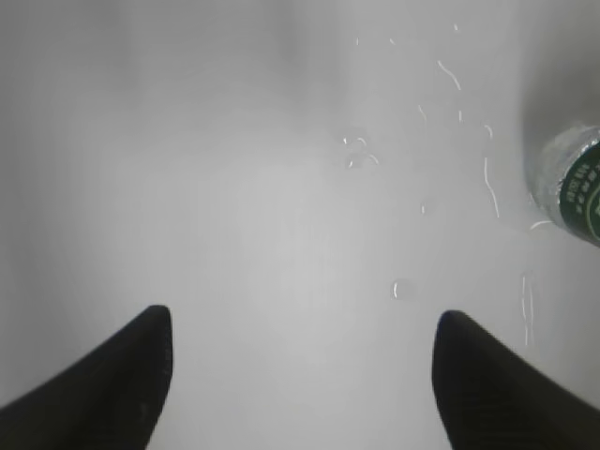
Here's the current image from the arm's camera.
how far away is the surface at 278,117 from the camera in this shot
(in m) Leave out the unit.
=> 0.235
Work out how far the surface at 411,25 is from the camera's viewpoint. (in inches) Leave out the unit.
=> 8.7
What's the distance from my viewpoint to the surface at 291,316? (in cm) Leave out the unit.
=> 27.0
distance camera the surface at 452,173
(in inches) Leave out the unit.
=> 9.6
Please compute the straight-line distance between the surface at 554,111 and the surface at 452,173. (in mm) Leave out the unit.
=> 57
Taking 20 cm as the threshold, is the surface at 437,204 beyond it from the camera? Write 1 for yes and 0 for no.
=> 1
